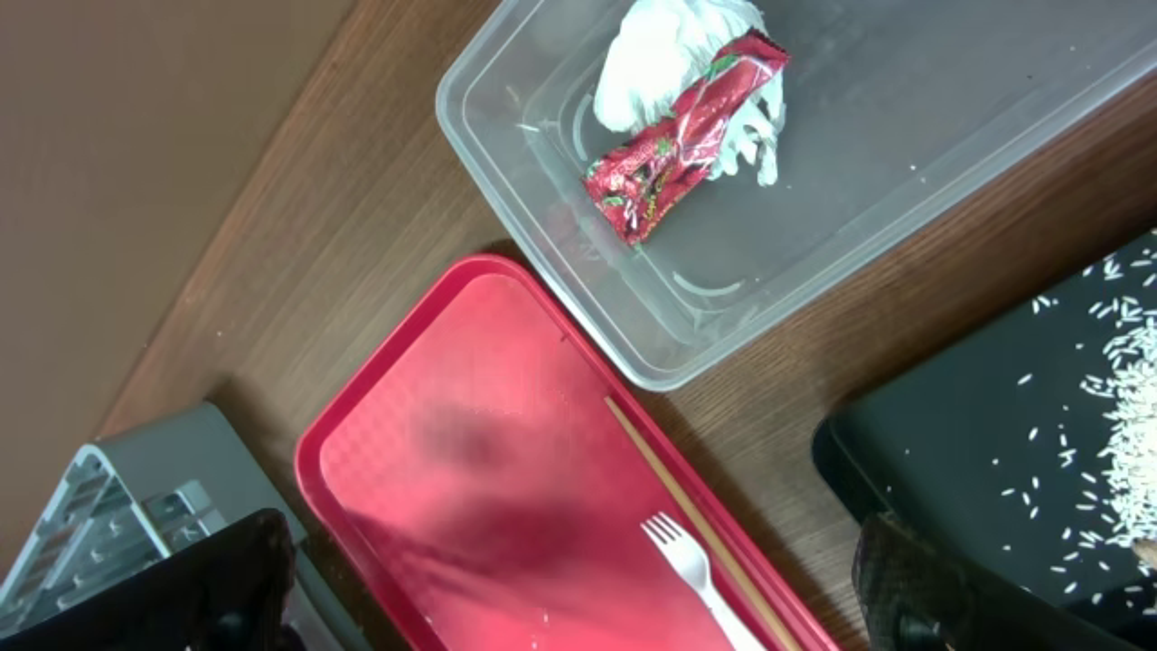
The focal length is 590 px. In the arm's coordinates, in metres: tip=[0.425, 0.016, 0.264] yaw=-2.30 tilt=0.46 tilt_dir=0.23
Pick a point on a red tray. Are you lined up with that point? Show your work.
Red tray: pixel (483, 489)
Going straight down, the gripper lands at: (728, 340)
Error right in the picture ~ -0.187 m
Error up in the picture ~ -0.147 m
Picture right, in the arm's axes = (cos(yaw), sin(yaw)) = (cos(-2.30), sin(-2.30)) = (-0.666, -0.746)
Picture up, in the arm's axes = (-sin(yaw), cos(yaw)) = (0.746, -0.666)
Move = error right * picture right + error up * picture up = -0.187 * (-0.666, -0.746) + (-0.147) * (0.746, -0.666) = (0.015, 0.237) m
Target = tip + move = (0.425, 0.016) + (0.015, 0.237) = (0.440, 0.253) m
Length of the move = sqrt(0.015**2 + 0.237**2) = 0.237 m
Lined up (within 0.02 m)? 0.237 >= 0.02, so no
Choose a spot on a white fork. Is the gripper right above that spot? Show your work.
White fork: pixel (680, 548)
Going straight down, the gripper lands at: (728, 340)
Error right in the picture ~ -0.036 m
Error up in the picture ~ -0.158 m
Picture right, in the arm's axes = (cos(yaw), sin(yaw)) = (cos(-2.30), sin(-2.30)) = (-0.666, -0.746)
Picture up, in the arm's axes = (-sin(yaw), cos(yaw)) = (0.746, -0.666)
Move = error right * picture right + error up * picture up = -0.036 * (-0.666, -0.746) + (-0.158) * (0.746, -0.666) = (-0.094, 0.132) m
Target = tip + move = (0.425, 0.016) + (-0.094, 0.132) = (0.331, 0.148) m
Length of the move = sqrt((-0.094)**2 + 0.132**2) = 0.162 m
Lined up (within 0.02 m)? 0.162 >= 0.02, so no
